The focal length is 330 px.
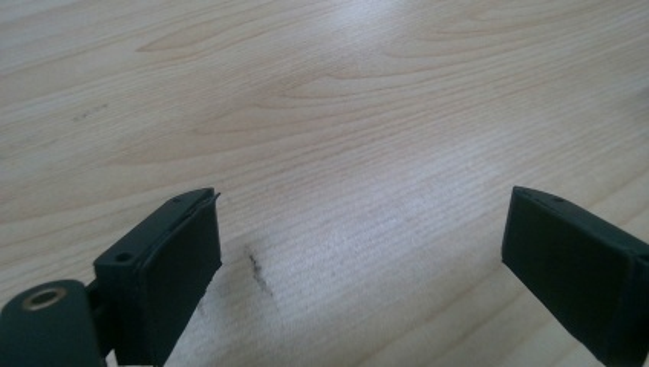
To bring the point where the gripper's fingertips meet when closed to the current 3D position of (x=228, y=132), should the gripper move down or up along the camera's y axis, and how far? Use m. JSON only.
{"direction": "up", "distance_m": 0.029}

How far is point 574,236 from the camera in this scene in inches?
2.72

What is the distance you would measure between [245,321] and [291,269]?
0.022m

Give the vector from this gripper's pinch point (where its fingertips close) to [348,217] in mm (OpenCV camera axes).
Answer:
(-1, 5, 8)

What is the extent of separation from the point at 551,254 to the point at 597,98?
11.4 cm

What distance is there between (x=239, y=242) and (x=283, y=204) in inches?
0.82

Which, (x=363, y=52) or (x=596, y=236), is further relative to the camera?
(x=363, y=52)

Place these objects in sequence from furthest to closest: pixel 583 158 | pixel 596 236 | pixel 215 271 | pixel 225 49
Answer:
1. pixel 225 49
2. pixel 583 158
3. pixel 215 271
4. pixel 596 236

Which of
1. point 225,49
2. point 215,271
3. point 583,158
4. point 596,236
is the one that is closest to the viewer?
point 596,236

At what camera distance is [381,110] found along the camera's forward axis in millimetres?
142

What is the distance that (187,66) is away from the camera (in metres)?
0.151

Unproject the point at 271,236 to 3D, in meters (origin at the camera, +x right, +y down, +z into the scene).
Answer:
(-0.019, 0.019, 0.118)

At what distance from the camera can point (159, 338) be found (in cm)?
6.5

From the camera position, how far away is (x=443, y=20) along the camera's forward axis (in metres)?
0.167

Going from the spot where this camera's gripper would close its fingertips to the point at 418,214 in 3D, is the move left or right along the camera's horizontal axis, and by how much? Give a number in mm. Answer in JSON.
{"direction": "right", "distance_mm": 25}

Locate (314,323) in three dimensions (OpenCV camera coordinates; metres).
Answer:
(-0.003, 0.045, 0.107)

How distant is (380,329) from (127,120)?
128 millimetres

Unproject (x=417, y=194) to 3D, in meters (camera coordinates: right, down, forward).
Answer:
(0.035, 0.004, 0.126)

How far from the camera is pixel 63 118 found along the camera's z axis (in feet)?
0.450

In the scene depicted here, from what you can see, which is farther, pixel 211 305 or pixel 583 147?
pixel 583 147

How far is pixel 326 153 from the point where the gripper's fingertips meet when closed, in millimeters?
29

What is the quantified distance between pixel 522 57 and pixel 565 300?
128 millimetres

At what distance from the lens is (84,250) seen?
115 millimetres

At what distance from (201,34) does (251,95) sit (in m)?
0.046

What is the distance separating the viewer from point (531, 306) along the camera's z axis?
0.361 feet

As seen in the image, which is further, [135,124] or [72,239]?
[135,124]

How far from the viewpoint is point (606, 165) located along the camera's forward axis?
133 mm
